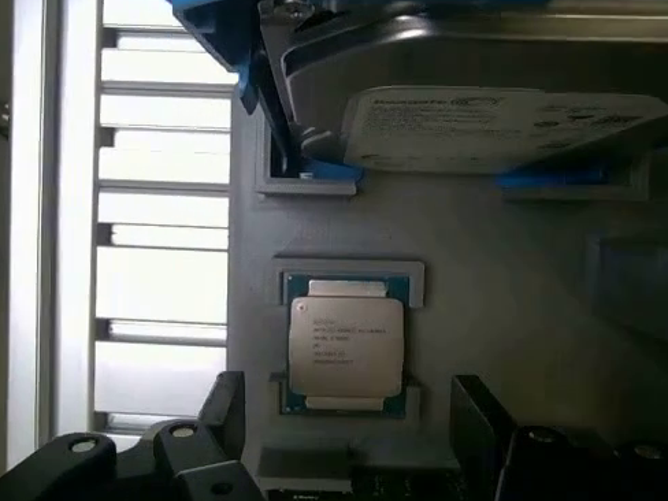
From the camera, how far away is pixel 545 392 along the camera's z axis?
0.715 feet

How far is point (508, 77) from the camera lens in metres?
0.082

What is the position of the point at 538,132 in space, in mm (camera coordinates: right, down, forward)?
(46, -27, 124)

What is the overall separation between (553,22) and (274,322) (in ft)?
0.546

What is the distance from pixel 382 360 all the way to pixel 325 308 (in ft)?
0.094

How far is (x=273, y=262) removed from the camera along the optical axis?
20.3 centimetres

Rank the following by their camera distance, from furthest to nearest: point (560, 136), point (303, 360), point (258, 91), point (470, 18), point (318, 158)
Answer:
point (303, 360)
point (318, 158)
point (560, 136)
point (258, 91)
point (470, 18)

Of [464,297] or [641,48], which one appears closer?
[641,48]

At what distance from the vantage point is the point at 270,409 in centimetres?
21.1

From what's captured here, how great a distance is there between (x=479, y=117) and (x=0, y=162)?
1.139 m

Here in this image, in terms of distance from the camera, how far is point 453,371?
0.217m

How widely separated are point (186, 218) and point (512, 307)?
0.135 metres

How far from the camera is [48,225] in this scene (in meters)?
0.218

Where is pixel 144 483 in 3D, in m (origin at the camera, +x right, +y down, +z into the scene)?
(-0.034, 0.042, 0.095)

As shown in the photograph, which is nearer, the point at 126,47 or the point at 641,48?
the point at 641,48

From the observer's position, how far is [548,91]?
8.9cm

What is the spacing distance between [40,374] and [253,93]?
0.190 meters

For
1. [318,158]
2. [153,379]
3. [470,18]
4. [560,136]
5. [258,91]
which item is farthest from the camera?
[153,379]

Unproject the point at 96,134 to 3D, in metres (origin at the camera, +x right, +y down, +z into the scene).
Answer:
(-0.098, -0.048, 0.215)

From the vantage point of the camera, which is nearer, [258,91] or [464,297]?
[258,91]

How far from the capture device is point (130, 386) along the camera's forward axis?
22.4cm

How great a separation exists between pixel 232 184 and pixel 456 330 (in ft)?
0.346

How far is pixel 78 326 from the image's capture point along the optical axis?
0.221 meters
